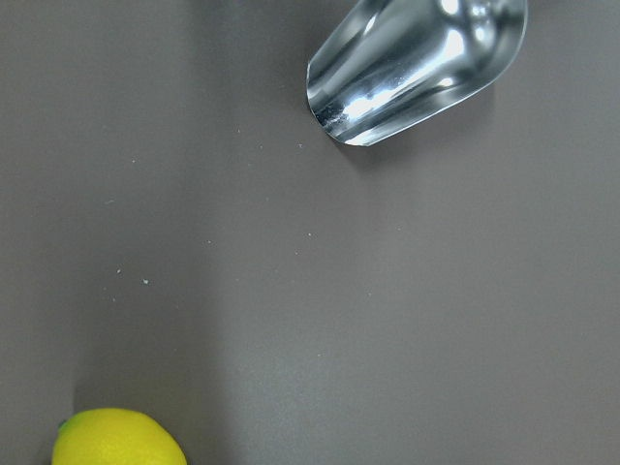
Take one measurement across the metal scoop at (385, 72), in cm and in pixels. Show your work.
Physical size ≈ 12.6 cm
Edge pixels: (307, 72), (502, 72)
Apparent size = 502 - 307 = 195 px
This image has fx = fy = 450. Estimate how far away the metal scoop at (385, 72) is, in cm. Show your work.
Depth = focal length × physical size / apparent size = 450 × 12.6 / 195 = 29.1 cm
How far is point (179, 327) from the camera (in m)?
0.316
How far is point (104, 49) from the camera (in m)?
0.305
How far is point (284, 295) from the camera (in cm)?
32.1
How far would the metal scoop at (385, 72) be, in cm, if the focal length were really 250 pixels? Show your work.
Depth = focal length × physical size / apparent size = 250 × 12.6 / 195 = 16.2 cm
